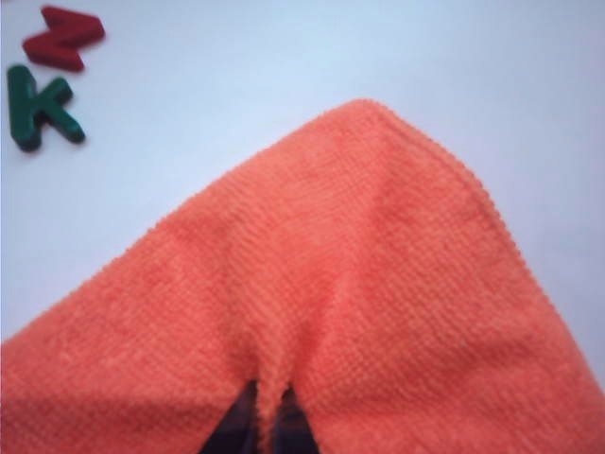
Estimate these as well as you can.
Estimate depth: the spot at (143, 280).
I'd estimate 11 centimeters.
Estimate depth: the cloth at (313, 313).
I'd estimate 11 centimeters.
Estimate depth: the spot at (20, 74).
I'd estimate 15 centimeters.
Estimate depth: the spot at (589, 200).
I'd estimate 16 centimeters.
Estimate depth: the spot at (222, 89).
I'd estimate 16 centimeters.
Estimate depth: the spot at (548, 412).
I'd estimate 11 centimeters.
